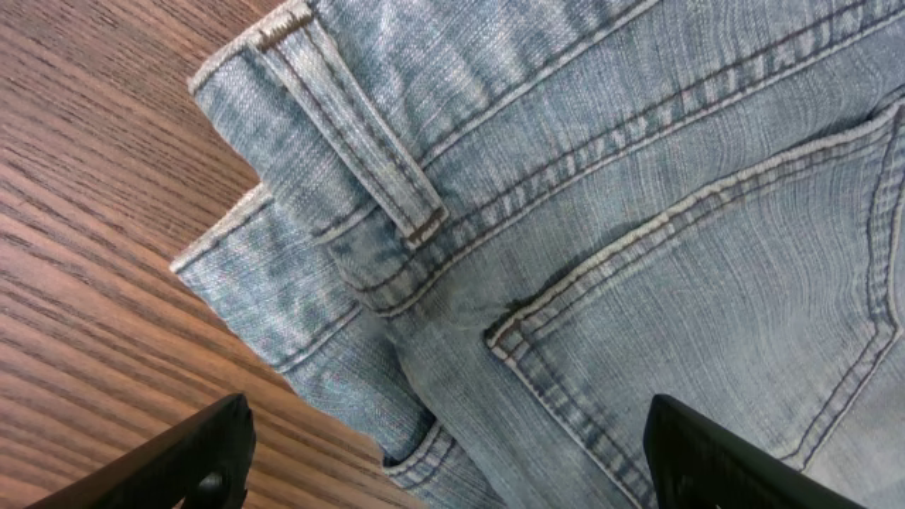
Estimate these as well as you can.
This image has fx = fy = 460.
in-plane offset from the gripper's centerline to the denim: 1.2 inches right and 1.0 inches up
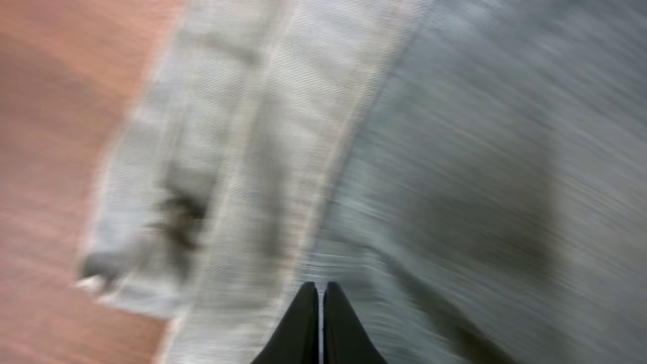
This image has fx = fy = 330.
in-plane offset from the gripper's centerline to the cloth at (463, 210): 2.2 inches right and 0.2 inches up
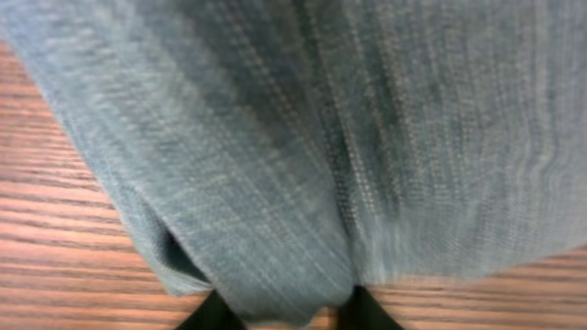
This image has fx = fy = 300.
in-plane offset from the gripper's centerline to the denim: 0.4 inches right and 1.6 inches up
